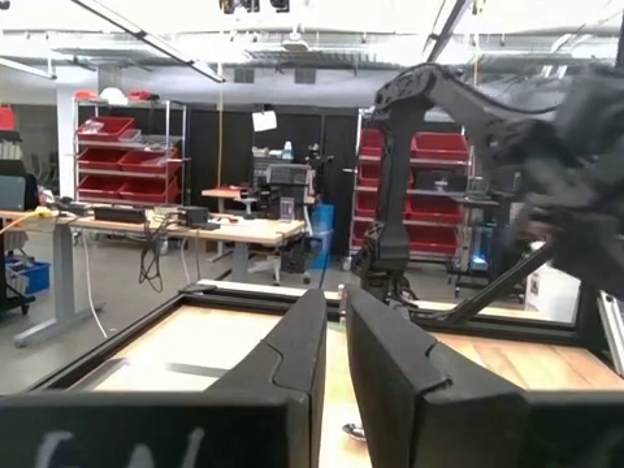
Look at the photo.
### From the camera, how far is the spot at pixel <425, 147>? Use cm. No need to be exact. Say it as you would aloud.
four hundred fifty-three centimetres

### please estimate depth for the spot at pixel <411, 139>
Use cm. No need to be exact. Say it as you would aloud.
seventy centimetres

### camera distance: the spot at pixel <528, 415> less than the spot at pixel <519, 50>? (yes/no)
yes

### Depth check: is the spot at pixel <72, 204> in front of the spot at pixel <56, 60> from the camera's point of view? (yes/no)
yes

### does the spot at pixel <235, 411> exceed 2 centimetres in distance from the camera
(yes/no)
yes

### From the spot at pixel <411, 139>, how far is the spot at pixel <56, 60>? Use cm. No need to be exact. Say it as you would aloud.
five hundred ninety-three centimetres

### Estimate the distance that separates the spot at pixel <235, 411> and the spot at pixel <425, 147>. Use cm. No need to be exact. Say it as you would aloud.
four hundred seventy-five centimetres

